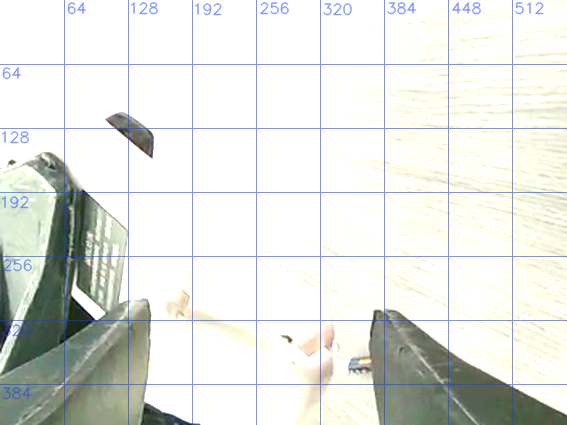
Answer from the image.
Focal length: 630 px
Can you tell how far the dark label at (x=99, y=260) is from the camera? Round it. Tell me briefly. Roughly 16cm.
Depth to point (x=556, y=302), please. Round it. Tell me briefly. 28cm, roughly.
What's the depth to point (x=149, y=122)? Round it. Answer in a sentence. Its depth is about 73cm.
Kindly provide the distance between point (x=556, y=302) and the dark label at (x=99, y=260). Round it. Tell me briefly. 21cm
